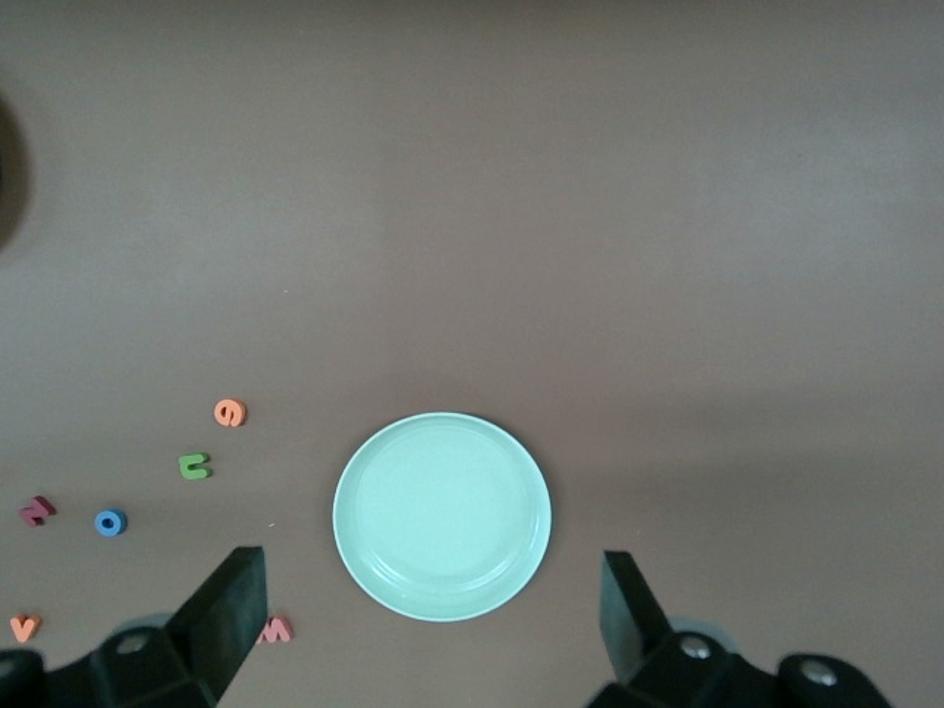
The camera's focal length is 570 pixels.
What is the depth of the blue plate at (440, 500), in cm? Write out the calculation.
Actual size ≈ 19.7 cm
Edge pixels: (334, 517), (550, 517)
Size in the image = 550 - 334 = 216 px
Distance from the camera = focal length × actual size / size in the image = 570 × 19.7 / 216 = 52.0 cm
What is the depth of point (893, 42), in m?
0.495
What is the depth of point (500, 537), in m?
0.536
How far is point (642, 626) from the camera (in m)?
0.114
